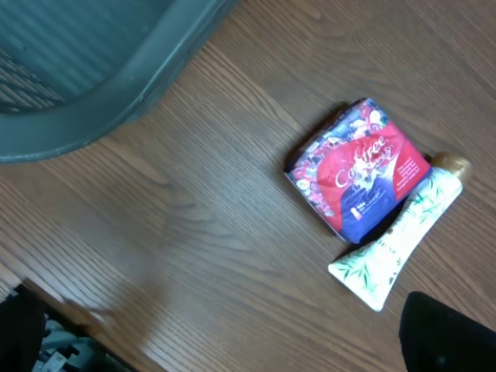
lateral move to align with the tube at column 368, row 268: 178mm to the right
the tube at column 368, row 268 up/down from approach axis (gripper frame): 188mm down
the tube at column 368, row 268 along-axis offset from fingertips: 249mm
